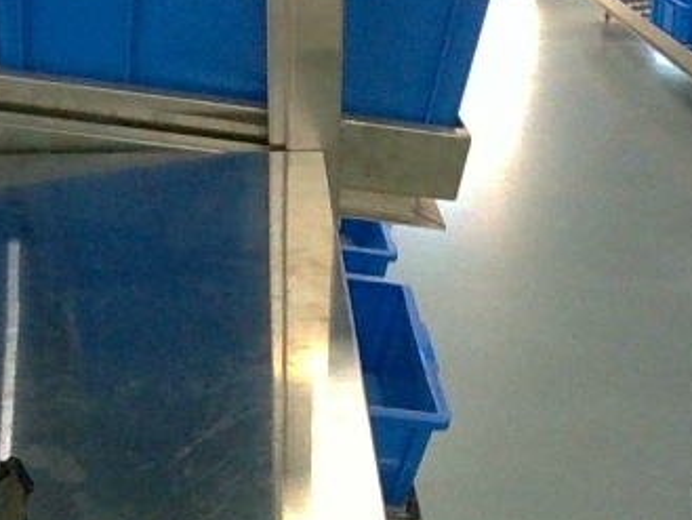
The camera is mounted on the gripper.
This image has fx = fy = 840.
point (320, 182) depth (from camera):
70.4 cm
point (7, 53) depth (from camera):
78.8 cm
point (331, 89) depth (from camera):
73.8 cm
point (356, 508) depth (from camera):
38.3 cm
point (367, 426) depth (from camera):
43.6 cm
